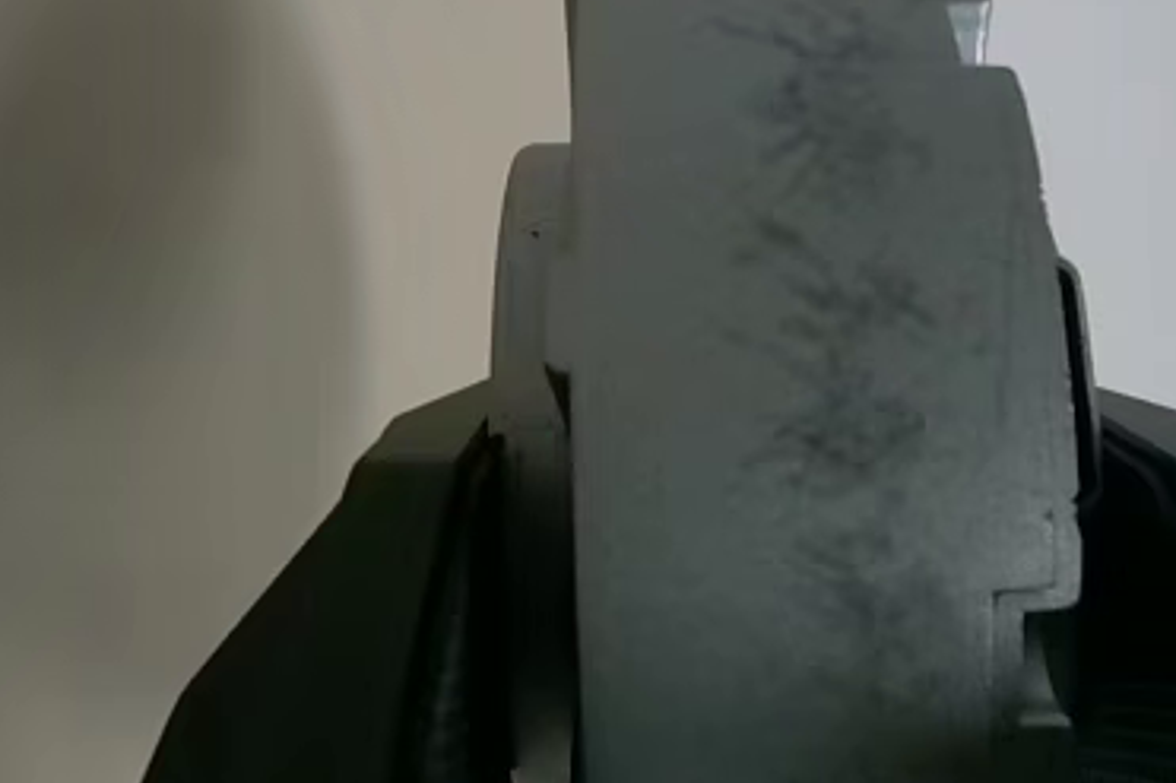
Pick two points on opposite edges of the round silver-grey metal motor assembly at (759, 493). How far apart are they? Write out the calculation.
Actual size ≈ 3.5 cm
Endpoints: (510, 501), (1074, 484)
Size in the image = √((1074 − 510)² + (501 − 484)²) = 564 px
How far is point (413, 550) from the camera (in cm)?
7.1
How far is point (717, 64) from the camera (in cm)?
8.0
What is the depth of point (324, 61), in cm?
19.4
